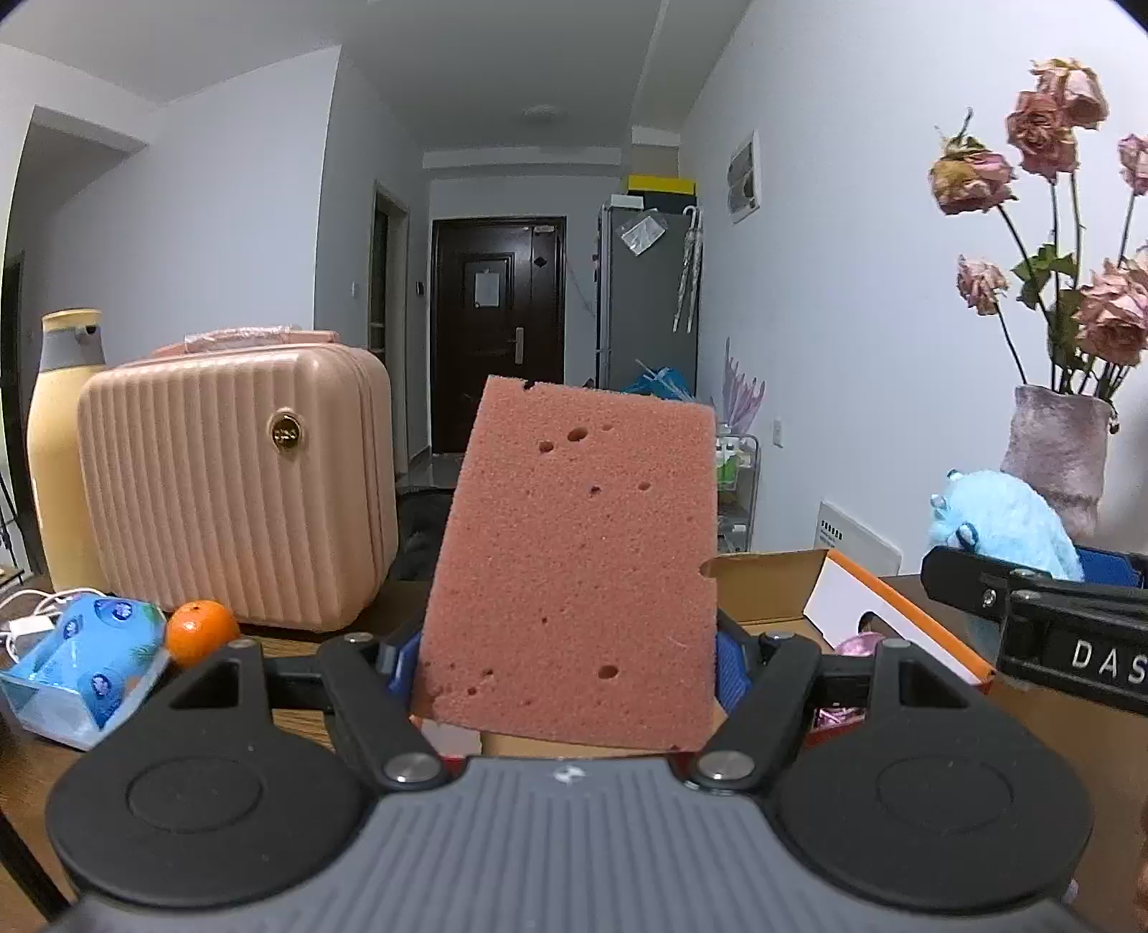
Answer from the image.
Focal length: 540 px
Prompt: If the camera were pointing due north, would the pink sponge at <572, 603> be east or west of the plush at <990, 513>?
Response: West.

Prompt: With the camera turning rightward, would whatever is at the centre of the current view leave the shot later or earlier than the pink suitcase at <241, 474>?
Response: Later.

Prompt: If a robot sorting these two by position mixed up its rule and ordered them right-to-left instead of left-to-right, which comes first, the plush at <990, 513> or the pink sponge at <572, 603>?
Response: The plush.

